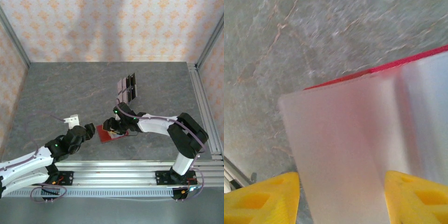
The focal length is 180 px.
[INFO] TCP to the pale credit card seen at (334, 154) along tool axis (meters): 0.048
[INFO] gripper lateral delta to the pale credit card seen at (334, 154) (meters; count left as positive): 0.005
